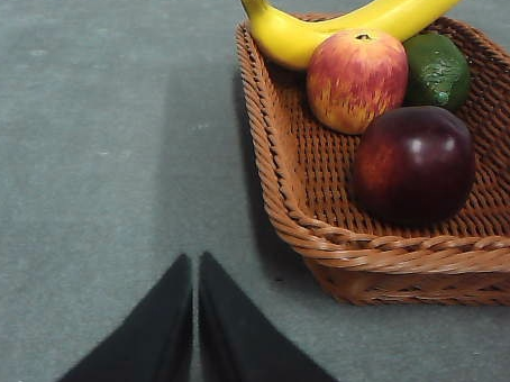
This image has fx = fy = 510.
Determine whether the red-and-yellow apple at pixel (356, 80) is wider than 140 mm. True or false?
false
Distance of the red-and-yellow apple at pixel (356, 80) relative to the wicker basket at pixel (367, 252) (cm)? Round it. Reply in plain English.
The red-and-yellow apple at pixel (356, 80) lies at a distance from the wicker basket at pixel (367, 252) of about 16 cm.
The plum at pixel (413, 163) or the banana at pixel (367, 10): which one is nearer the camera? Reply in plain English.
Between the plum at pixel (413, 163) and the banana at pixel (367, 10), the lens is nearest to the plum.
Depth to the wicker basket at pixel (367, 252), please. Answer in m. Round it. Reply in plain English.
From the lens, the wicker basket at pixel (367, 252) is about 0.21 m away.
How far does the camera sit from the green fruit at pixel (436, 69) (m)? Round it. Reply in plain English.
The camera is separated from the green fruit at pixel (436, 69) by 0.36 m.
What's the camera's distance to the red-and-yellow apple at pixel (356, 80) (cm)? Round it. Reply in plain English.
Looking through the camera, the red-and-yellow apple at pixel (356, 80) is about 34 cm away.
